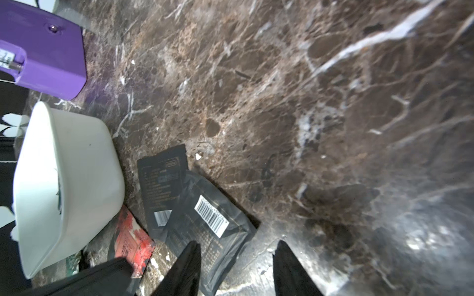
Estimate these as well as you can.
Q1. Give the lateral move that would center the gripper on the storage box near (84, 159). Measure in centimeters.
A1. left 17.2 cm

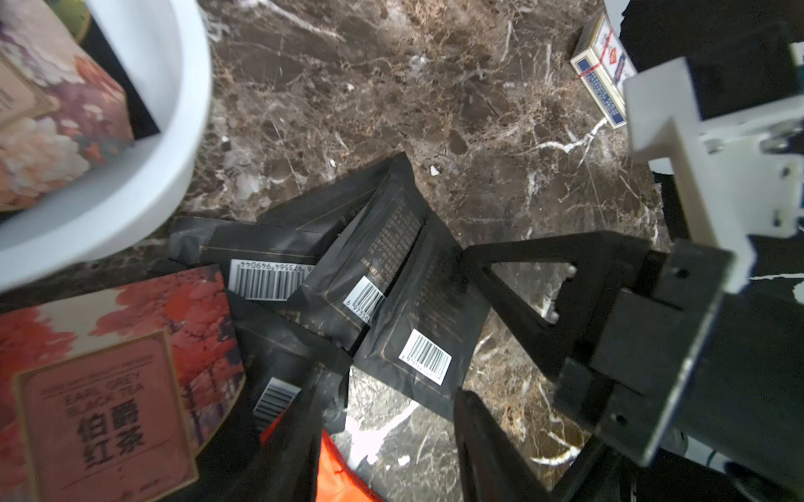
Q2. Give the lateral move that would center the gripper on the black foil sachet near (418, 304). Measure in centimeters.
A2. right 1.3 cm

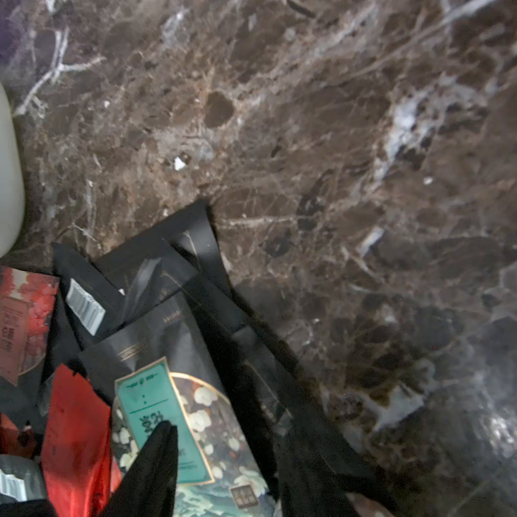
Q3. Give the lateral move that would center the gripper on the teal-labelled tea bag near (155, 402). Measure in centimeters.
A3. left 3.0 cm

